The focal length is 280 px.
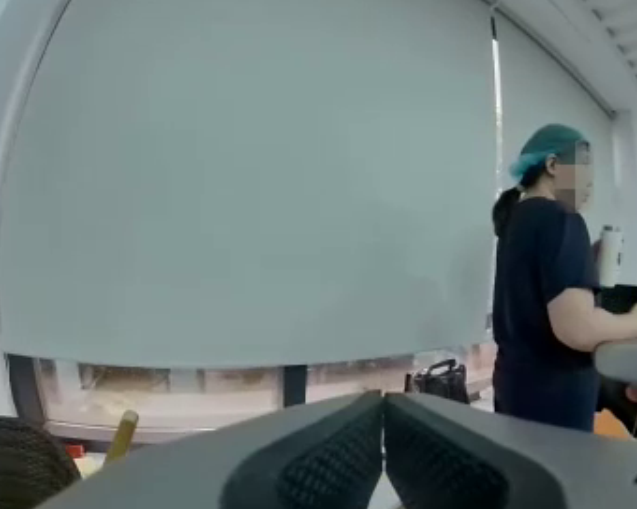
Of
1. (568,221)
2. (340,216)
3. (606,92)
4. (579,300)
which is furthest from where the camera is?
(606,92)

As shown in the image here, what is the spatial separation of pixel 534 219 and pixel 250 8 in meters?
1.057

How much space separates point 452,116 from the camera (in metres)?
0.997

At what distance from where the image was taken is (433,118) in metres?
0.970

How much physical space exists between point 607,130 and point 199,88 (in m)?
3.078

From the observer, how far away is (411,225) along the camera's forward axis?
95.6 cm

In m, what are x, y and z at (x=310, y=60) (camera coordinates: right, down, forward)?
(-0.050, -0.630, 0.828)

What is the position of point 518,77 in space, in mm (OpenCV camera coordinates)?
(1044, -995, 1146)

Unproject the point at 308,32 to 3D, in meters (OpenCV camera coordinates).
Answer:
(-0.065, -0.743, 0.819)

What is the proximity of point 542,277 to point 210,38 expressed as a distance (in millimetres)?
1109

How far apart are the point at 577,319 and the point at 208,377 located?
1201mm

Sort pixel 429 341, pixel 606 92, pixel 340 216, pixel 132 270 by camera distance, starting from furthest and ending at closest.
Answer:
pixel 606 92
pixel 429 341
pixel 340 216
pixel 132 270

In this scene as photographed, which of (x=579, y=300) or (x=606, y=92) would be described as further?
(x=606, y=92)

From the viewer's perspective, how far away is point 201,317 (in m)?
0.774

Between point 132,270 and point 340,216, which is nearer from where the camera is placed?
point 132,270

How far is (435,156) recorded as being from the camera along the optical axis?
0.979 meters

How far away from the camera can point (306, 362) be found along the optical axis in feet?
2.834

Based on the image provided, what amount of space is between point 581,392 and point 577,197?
0.503 m

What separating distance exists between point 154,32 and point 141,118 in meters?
0.286

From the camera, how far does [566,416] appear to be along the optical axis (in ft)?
1.429

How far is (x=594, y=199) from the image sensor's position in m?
1.461

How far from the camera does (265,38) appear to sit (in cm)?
78.4

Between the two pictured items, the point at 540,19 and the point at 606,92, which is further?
the point at 606,92
